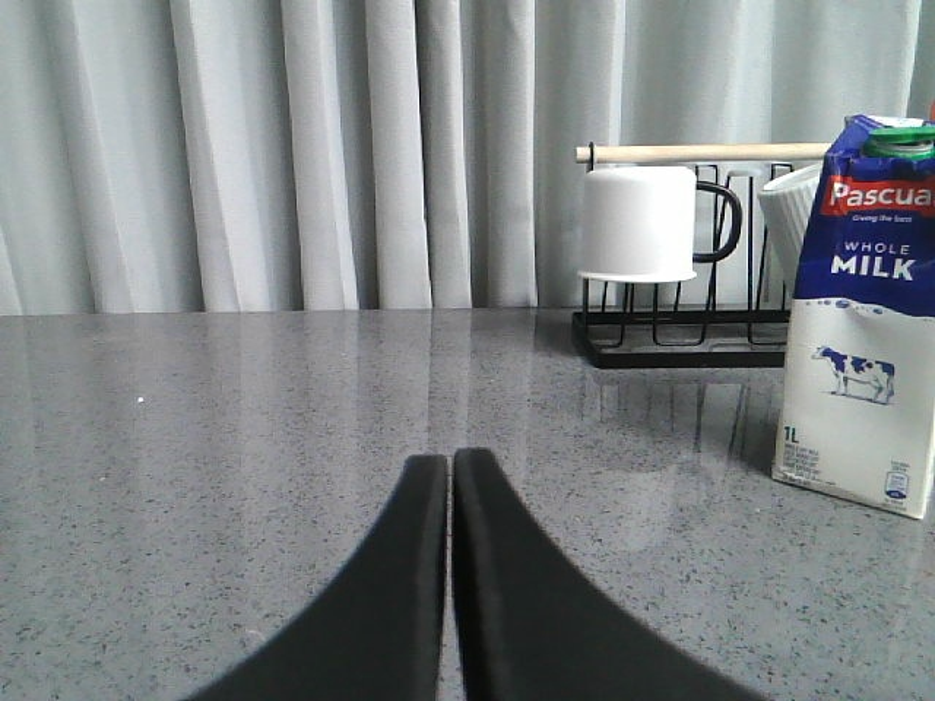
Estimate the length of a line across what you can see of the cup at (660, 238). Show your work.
True span: about 8.7 cm
Opposite edges: (660, 167), (660, 281)
Span in the image = 281 - 167 = 114 px
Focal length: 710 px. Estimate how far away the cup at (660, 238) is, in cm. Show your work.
Distance from the camera = focal length * true span / span in the image = 710 * 8.7 / 114 = 54.2 cm
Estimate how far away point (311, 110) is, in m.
0.73
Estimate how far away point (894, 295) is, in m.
0.36
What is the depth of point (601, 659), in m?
0.06
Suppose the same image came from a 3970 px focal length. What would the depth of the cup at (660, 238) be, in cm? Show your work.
Distance from the camera = focal length * true span / span in the image = 3970 * 8.7 / 114 = 303.0 cm
